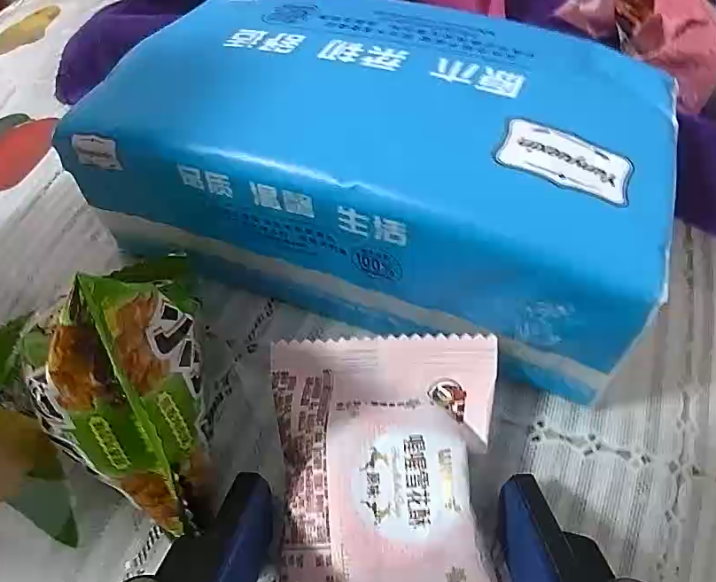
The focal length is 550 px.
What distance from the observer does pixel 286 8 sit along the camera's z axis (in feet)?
0.472

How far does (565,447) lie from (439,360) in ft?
0.134

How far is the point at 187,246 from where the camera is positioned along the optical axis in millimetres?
149

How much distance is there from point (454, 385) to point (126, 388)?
6.8 cm

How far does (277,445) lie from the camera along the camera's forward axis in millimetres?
130

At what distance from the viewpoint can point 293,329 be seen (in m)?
0.150

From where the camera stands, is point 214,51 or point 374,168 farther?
point 214,51

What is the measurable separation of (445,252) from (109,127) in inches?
3.50

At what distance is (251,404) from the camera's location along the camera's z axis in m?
0.138

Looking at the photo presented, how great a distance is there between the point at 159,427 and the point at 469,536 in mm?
62

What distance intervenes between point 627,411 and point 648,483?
20mm

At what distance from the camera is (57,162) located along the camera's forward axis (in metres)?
0.213

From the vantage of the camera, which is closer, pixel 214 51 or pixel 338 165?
pixel 338 165

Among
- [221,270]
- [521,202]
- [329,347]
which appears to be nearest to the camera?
[521,202]

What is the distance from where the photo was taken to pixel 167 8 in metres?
0.237

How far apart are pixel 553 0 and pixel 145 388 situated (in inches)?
11.32

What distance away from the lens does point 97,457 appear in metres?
0.090

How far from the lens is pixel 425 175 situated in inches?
4.00

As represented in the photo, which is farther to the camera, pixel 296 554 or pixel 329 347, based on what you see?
pixel 329 347

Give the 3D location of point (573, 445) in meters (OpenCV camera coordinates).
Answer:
(0.053, 0.037, 0.124)

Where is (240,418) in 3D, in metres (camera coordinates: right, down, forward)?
(-0.030, 0.032, 0.136)

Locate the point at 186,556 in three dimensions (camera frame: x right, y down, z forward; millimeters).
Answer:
(-29, 43, 79)

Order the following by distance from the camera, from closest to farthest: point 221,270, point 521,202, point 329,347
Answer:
point 521,202
point 329,347
point 221,270
